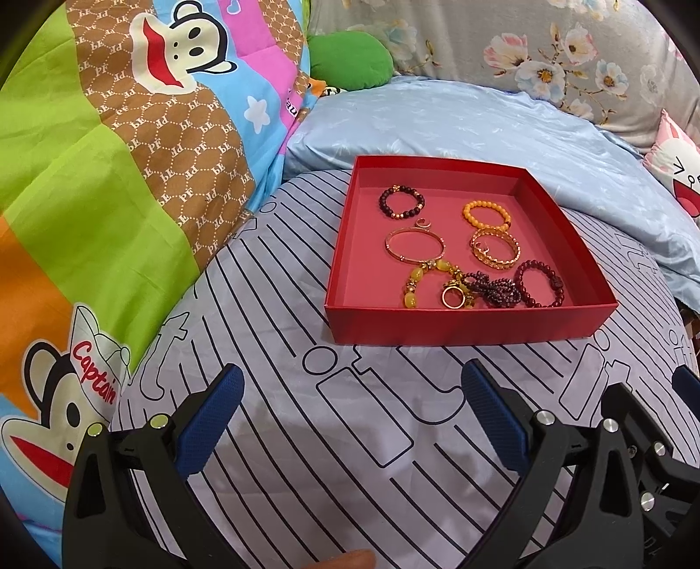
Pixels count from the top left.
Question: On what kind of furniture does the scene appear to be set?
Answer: A bed.

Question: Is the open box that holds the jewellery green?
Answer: No, the box is red.

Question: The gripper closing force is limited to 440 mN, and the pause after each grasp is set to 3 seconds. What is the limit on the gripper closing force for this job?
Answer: The gripper closing force is limited to 440 mN.

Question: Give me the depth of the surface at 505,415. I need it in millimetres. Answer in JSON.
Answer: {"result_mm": 67}

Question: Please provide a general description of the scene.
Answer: An open red box containing several bracelets and other small jewellery rests on a grey sheet with black line patterns. Behind it are light blue bedding and a floral fabric, while a colourful cloth with cartoon monkey faces lies to the left. Black gripper fingers with blue pads are visible in the foreground.

